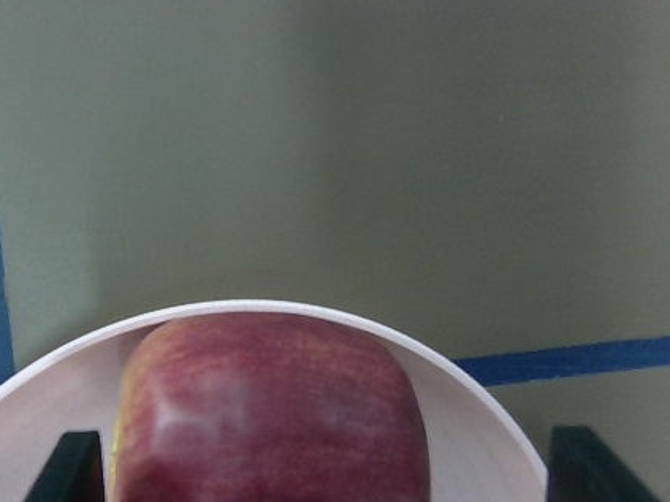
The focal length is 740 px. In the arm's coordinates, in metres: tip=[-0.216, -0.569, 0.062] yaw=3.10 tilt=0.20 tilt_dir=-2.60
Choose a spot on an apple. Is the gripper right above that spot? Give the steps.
Apple: at (270, 471)
Going straight down, the gripper lands at: (324, 450)
Error right in the image ≈ -0.013 m
Error up in the image ≈ -0.002 m
Image right, in the arm's axes = (cos(yaw), sin(yaw)) = (cos(3.10), sin(3.10)) = (-0.999, 0.042)
Image up, in the arm's axes = (-sin(yaw), cos(yaw)) = (-0.042, -0.999)
Move = error right · image right + error up · image up = -0.013 · (-0.999, 0.042) + (-0.002) · (-0.042, -0.999) = (0.013, 0.001) m
New position = tip + move = (-0.216, -0.569) + (0.013, 0.001) = (-0.203, -0.568) m
Length of the move = √(0.013² + 0.001²) = 0.013 m
Lined up (within 0.02 m)? 0.013 < 0.02, so yes
